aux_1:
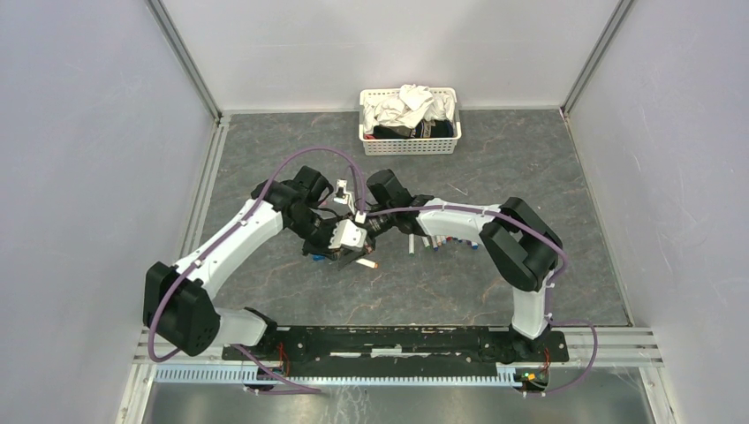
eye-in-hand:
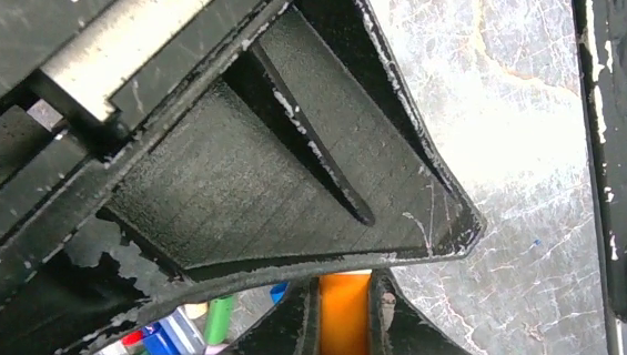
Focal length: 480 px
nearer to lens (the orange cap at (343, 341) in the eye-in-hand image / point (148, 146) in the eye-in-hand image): Point (148, 146) in the eye-in-hand image.
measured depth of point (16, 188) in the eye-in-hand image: 6.5 cm.
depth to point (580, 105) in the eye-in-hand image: 24.2 cm.
